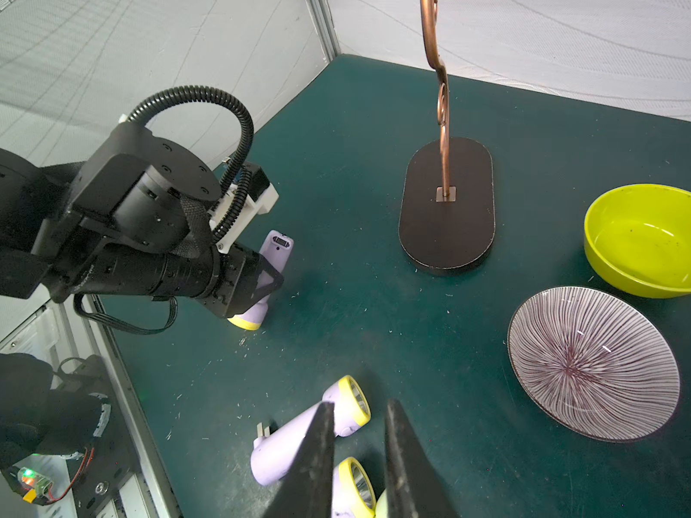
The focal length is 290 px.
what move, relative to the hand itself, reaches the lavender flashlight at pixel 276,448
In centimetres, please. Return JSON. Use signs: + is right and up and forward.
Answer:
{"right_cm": -7.8, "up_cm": -19.9, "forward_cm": 11.1}
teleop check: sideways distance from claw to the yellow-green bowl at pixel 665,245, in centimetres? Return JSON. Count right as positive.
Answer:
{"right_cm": 33.0}
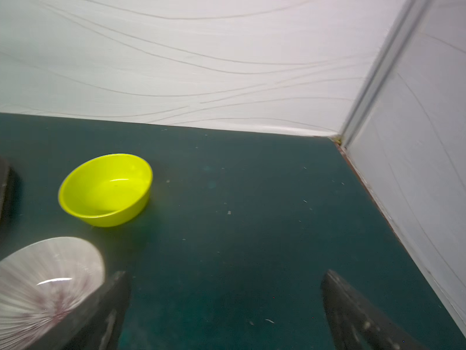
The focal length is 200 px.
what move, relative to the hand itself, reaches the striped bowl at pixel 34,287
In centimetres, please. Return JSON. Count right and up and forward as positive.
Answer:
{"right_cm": -19.8, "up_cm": -10.5, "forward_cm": 6.8}
